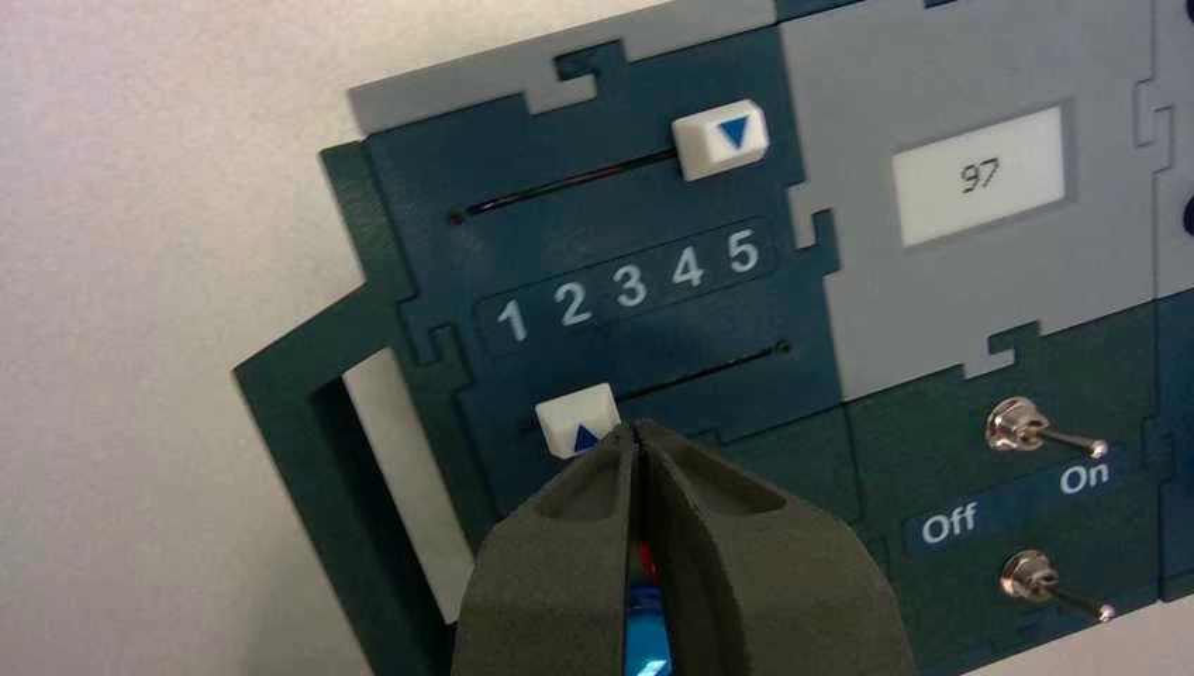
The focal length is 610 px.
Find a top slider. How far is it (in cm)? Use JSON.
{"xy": [721, 138], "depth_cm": 12.8}
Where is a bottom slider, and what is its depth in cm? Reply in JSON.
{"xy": [577, 420], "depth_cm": 14.6}
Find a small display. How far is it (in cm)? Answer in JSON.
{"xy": [982, 175], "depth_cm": 15.7}
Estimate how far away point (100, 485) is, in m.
0.227
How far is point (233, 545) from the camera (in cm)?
24.0
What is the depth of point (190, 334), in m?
0.219
